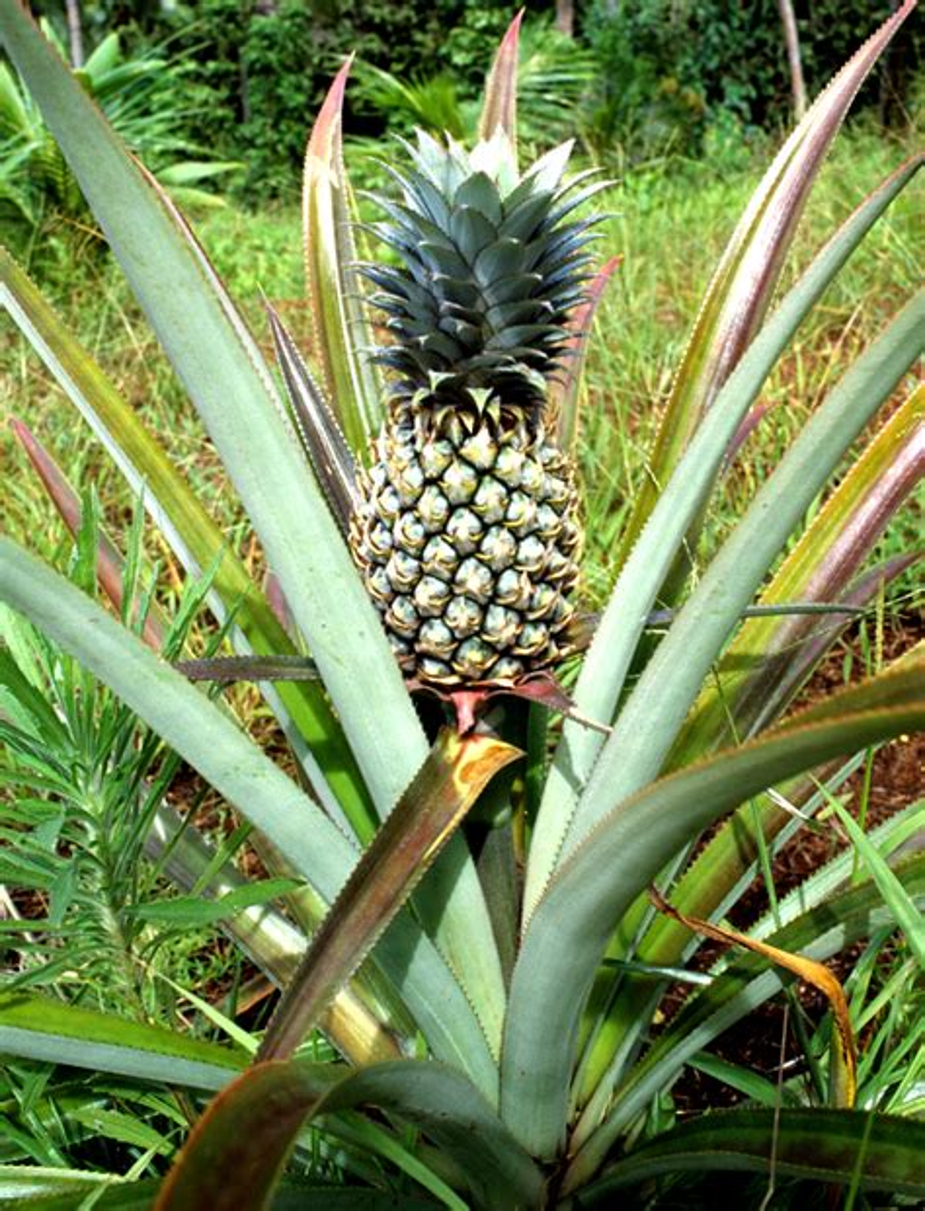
The pineapple crown at [481, 272] is approximately 12 cm in width.
The z-distance from the camera to the pineapple crown at [481, 272] is 96 cm.
Depth-wise, of the pineapple at [473, 416] and the green leaf at [338, 277], the nearer is the pineapple.
The real-world length of the pineapple at [473, 416] comes to approximately 30 cm.
